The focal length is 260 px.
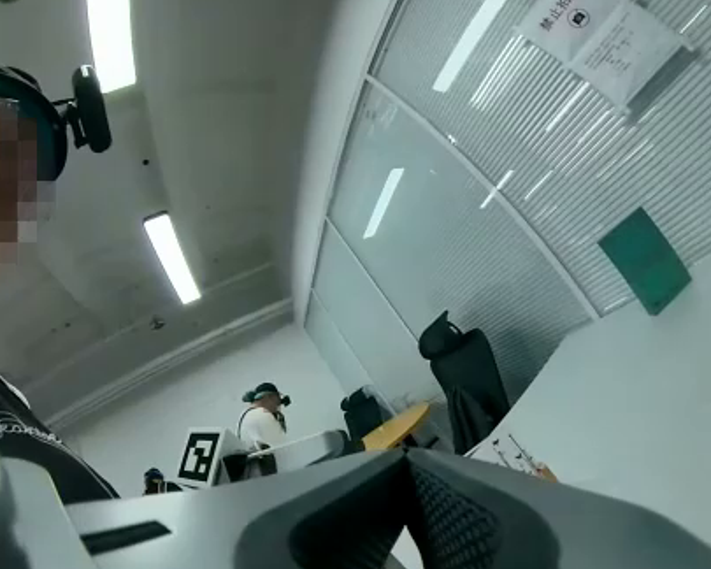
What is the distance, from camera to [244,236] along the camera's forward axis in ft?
11.94

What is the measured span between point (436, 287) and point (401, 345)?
700 mm

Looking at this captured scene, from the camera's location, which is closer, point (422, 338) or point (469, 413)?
point (469, 413)

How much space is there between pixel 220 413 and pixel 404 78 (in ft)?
13.52

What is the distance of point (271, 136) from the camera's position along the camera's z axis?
2671mm

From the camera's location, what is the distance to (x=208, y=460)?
225mm

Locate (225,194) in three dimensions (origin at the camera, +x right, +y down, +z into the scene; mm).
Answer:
(-1517, -1053, 3022)

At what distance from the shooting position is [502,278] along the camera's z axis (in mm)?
1082

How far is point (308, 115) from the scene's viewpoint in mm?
1973

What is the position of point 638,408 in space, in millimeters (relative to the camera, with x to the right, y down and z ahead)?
(461, 196, 254)

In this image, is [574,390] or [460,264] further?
[460,264]

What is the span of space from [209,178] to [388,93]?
230.4cm

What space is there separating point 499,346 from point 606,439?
1.01 m

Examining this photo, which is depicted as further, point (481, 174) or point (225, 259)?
point (225, 259)

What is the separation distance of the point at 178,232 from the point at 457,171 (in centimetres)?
320.5

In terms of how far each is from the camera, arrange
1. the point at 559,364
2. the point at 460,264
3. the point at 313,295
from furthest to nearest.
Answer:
the point at 313,295 > the point at 460,264 > the point at 559,364

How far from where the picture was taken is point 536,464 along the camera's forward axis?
262 mm

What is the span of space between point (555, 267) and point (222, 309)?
165.03 inches

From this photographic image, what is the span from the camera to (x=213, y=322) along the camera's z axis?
400.5 cm

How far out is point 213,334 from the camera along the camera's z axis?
3.40 meters

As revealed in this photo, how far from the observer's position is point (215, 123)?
2.35 meters

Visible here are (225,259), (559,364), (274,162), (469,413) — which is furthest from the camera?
(225,259)

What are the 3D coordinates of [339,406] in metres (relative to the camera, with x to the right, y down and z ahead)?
(-0.272, 1.723, 3.579)
